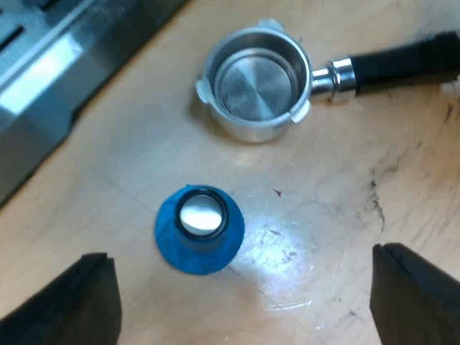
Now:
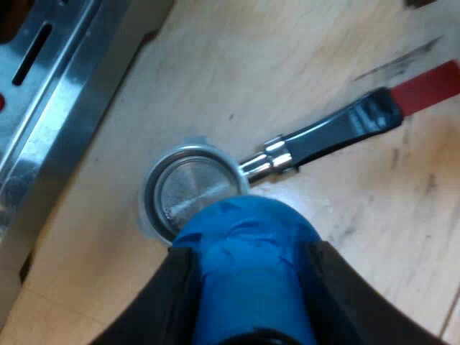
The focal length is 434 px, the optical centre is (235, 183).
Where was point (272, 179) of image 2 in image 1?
[327, 101]
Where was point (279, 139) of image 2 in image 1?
[347, 56]
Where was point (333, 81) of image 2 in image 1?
[400, 32]
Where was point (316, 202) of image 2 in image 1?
[365, 135]
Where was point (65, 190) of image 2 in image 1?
[128, 65]
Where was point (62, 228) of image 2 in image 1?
[117, 98]
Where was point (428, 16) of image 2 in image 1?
out of view
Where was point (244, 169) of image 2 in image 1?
[305, 78]
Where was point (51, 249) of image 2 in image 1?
[101, 114]
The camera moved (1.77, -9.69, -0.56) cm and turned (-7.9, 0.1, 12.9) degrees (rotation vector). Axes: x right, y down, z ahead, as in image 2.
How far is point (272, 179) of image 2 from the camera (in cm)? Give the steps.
In image 1: (327, 101)
Lens distortion: small
Corrected for the turn = (327, 101) rotated by (7.9, -0.1, -12.9) degrees = (302, 18)
Shift in y = 18 - 179 = -161 px
Pixels from centre = 18 - 183 = -165 px
Depth = (focal length × move down - pixels from centre × move ahead) / shift = (434 × (-9.69) - (-165) × (-0.56)) / (-161) = (-4205.46 - 92.4) / (-161) = -4297.86 / (-161) = 26.7 cm
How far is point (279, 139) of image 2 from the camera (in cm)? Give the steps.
In image 1: (347, 56)
Lens distortion: small
Corrected for the turn = (347, 56) rotated by (7.9, -0.1, -12.9) degrees = (313, -35)
Shift in y = -35 - 139 = -174 px
Pixels from centre = -35 - 183 = -218 px
Depth = (focal length × move down - pixels from centre × move ahead) / shift = (434 × (-9.69) - (-218) × (-0.56)) / (-174) = (-4205.46 - 122.08) / (-174) = -4327.54 / (-174) = 24.9 cm
